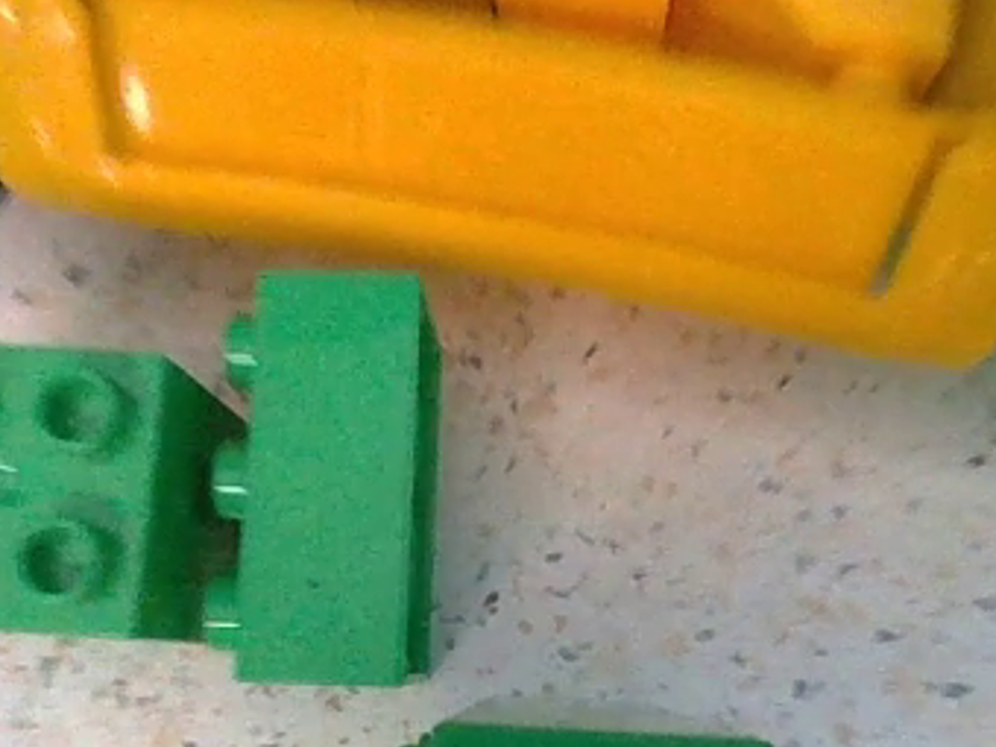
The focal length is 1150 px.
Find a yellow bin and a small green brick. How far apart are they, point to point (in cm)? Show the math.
Yellow bin: at (859, 218), depth ≈ 12.4 cm
Small green brick: at (39, 470), depth ≈ 12.5 cm
Difference across the image ≈ 9.4 cm
Depth difference = 12.5 − 12.4 = 0.1 cm
Straight-line distance = √(difference across the image² + depth difference²) = √(9.4² + 0.1²) = 9.4 cm
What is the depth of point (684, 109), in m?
0.121
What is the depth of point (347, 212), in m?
0.132
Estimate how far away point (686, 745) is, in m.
0.070
